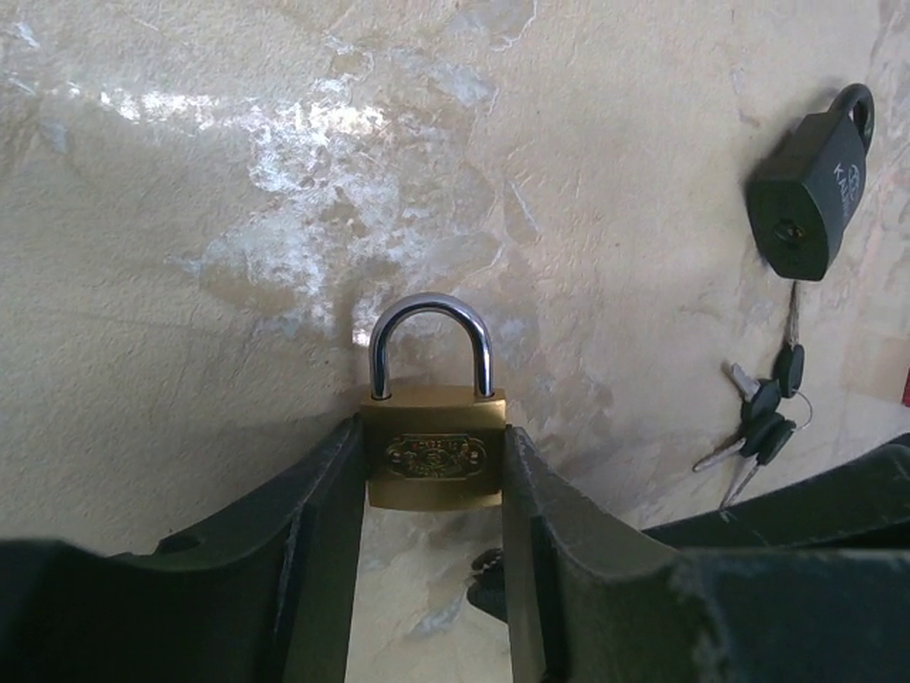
* **distance camera to the key located at (791, 359):** 0.289 metres
* **distance camera to the brass padlock located at (434, 440):** 0.140 metres
* **distance camera to the black padlock located at (804, 192):** 0.214 metres
* **the black padlock located at (804, 192) len:** 0.083 metres
* **the brass padlock located at (434, 440) real width:** 0.036 metres
